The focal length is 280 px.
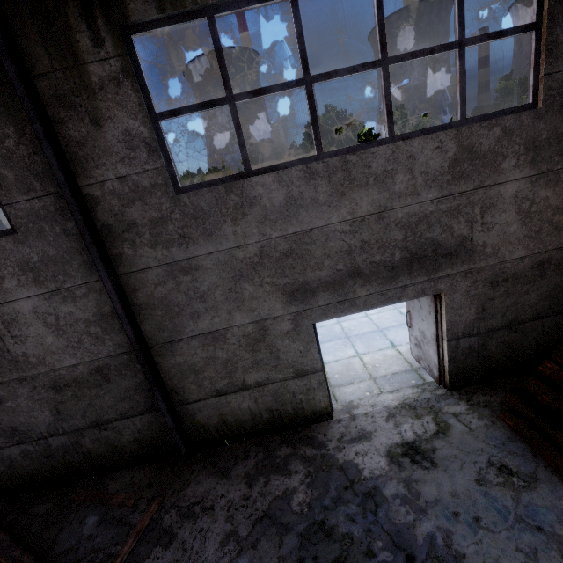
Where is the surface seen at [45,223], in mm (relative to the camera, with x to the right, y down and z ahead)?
(-3497, -866, 4168)

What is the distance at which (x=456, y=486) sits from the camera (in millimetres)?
4074

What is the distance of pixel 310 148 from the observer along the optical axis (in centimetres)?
2438

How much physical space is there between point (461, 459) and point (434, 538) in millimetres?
1295

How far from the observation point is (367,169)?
4270 millimetres

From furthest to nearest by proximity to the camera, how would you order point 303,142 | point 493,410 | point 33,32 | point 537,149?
point 303,142 > point 493,410 > point 537,149 > point 33,32

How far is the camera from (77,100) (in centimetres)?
374

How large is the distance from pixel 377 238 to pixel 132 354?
4632 mm

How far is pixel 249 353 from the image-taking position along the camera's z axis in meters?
5.08

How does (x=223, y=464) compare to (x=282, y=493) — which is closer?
(x=282, y=493)

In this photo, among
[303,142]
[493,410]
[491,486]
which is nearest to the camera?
[491,486]

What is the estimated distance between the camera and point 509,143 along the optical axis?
4305 millimetres

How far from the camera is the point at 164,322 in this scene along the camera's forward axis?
15.7 ft

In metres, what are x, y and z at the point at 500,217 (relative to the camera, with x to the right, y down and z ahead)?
(3.61, -1.05, 4.65)

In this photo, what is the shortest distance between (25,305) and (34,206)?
1629 mm

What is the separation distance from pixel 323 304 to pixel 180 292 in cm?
241

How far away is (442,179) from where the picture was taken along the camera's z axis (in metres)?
4.39

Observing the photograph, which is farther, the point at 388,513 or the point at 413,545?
the point at 388,513

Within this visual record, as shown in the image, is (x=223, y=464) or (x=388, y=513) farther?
(x=223, y=464)

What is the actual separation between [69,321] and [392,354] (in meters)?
7.02

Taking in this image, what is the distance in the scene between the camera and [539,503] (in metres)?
3.68

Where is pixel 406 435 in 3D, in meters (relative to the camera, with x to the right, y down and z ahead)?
(2.23, 2.73, 5.01)

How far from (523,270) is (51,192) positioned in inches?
304
